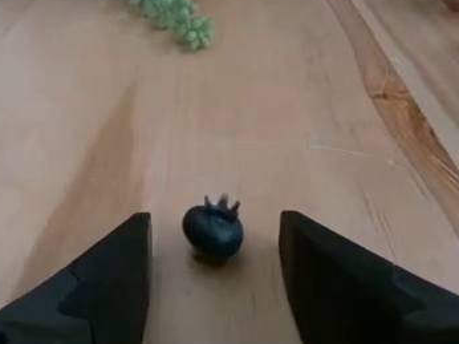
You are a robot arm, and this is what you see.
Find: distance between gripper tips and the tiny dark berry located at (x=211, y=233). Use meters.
0.006 meters
